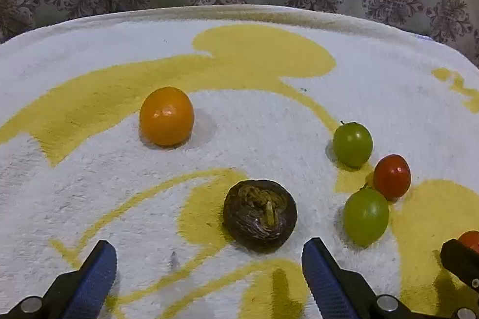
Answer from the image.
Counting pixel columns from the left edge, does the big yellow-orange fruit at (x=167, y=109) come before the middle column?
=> yes
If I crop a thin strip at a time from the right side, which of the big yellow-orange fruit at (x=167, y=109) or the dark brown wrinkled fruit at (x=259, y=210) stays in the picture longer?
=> the big yellow-orange fruit
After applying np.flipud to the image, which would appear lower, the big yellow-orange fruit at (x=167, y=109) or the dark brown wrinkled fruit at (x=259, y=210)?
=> the big yellow-orange fruit
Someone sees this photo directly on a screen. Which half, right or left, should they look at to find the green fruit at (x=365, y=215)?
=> right
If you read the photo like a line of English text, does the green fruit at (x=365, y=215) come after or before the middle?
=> after
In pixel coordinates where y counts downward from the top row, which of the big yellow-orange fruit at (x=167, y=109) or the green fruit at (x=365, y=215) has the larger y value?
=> the green fruit
